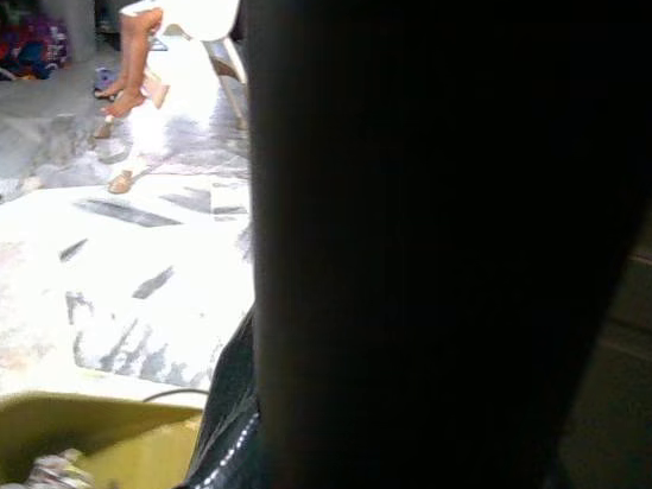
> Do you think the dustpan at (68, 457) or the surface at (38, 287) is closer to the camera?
dustpan at (68, 457)
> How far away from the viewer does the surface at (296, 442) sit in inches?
2.8
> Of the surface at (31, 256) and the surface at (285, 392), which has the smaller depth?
surface at (285, 392)
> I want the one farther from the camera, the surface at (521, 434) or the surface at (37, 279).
surface at (37, 279)
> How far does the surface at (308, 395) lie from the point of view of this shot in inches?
2.6
